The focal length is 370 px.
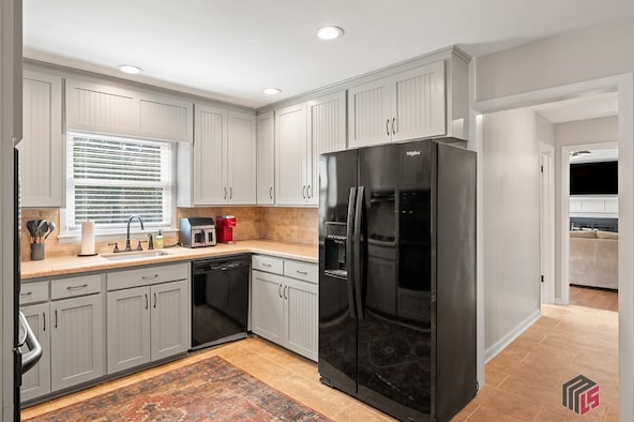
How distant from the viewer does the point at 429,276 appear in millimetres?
2300

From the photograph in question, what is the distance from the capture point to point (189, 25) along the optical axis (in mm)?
2281

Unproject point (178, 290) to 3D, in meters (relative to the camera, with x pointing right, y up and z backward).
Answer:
(-1.25, -0.72, -3.29)

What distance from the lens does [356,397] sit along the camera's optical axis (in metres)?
2.72

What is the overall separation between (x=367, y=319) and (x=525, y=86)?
197 cm

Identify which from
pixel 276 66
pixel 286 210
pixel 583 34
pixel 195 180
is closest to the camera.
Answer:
pixel 583 34

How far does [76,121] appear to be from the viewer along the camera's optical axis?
3.02 meters

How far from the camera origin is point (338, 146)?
345 cm

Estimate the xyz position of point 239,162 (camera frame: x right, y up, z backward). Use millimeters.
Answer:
(-896, 559, -4219)

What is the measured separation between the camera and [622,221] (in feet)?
7.29

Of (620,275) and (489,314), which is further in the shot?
(489,314)

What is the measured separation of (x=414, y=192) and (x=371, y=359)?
4.00 feet

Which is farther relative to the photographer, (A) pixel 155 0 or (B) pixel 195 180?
(B) pixel 195 180

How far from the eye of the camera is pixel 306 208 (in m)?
4.24

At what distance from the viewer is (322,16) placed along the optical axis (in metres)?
2.19

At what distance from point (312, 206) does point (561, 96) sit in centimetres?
220

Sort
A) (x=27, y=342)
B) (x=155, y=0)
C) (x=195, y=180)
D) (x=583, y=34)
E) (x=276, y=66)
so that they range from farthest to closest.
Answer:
(x=195, y=180) → (x=276, y=66) → (x=583, y=34) → (x=155, y=0) → (x=27, y=342)

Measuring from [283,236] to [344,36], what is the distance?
8.57 feet

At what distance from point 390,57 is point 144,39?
1.75 m

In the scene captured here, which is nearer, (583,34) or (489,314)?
(583,34)

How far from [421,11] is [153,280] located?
2.83m

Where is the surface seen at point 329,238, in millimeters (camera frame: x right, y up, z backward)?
(94, -215, -2891)

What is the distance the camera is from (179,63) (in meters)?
2.92
